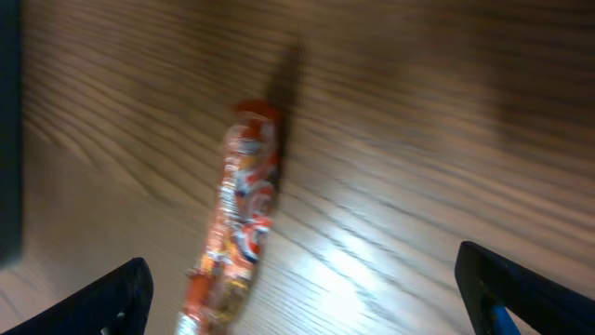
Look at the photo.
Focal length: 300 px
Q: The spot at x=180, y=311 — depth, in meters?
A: About 0.24 m.
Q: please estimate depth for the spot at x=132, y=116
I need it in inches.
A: Close to 9 in.
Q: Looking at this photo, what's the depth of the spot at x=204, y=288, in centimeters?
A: Roughly 18 cm from the viewpoint.
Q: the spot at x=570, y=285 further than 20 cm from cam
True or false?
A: False.
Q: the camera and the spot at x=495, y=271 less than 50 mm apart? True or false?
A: False.
